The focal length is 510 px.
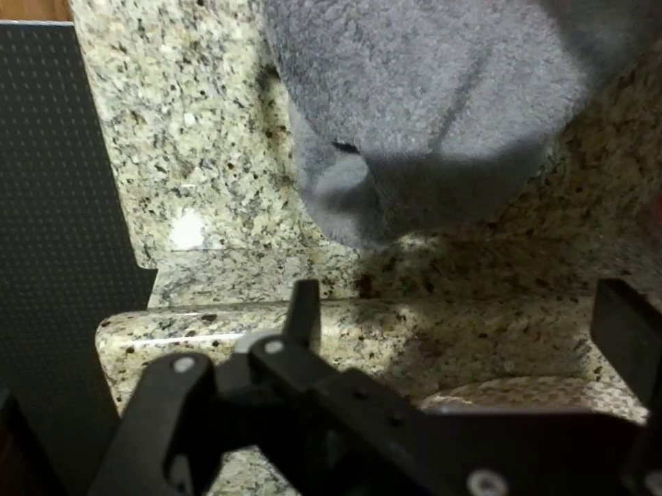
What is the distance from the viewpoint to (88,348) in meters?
1.72

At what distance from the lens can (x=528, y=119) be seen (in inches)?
10.49

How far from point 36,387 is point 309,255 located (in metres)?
1.75

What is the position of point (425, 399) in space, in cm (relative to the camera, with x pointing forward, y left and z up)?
(42.0, -8.0, -12.8)

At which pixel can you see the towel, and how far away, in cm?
(432, 89), 23.8 cm

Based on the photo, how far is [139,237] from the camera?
0.45 m

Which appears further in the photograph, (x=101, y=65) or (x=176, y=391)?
(x=101, y=65)

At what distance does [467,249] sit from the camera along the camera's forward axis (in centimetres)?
46.5

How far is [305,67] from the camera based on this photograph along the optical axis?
25.1 centimetres

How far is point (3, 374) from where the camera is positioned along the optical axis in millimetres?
1762

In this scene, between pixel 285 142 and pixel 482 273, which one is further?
pixel 482 273

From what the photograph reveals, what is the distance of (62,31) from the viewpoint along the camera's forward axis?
1.16m

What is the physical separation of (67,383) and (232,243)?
1.65 m

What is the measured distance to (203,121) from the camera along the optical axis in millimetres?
389

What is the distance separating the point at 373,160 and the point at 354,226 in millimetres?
125

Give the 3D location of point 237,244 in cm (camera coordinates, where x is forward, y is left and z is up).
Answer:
(45.8, 8.3, 0.3)

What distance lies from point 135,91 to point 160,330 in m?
0.17

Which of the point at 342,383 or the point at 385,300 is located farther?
the point at 385,300
